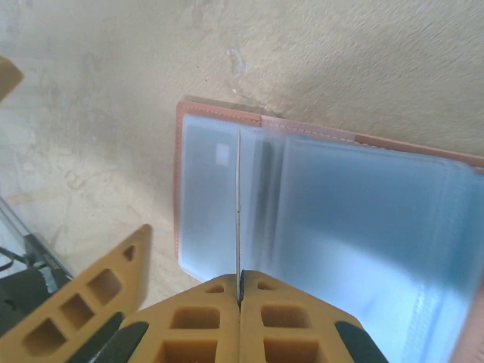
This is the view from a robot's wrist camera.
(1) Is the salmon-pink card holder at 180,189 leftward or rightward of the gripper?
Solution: left
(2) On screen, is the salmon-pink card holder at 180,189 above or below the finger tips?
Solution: above
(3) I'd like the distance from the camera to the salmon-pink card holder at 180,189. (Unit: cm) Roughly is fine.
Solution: 18
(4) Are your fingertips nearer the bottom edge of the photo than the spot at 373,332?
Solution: no
